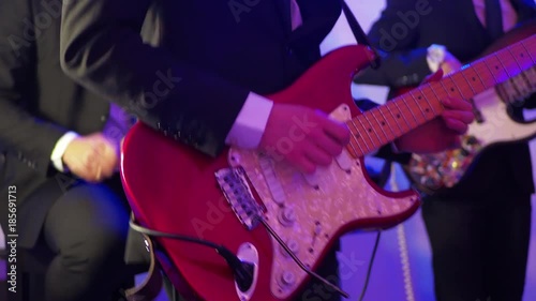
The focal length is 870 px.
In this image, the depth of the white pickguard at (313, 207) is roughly 116.7 centimeters.
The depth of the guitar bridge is 109.9 centimeters.
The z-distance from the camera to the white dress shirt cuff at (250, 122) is 109.3 centimeters.
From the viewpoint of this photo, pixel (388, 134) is 127.8 centimeters away.
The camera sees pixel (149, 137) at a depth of 106.9 centimeters.
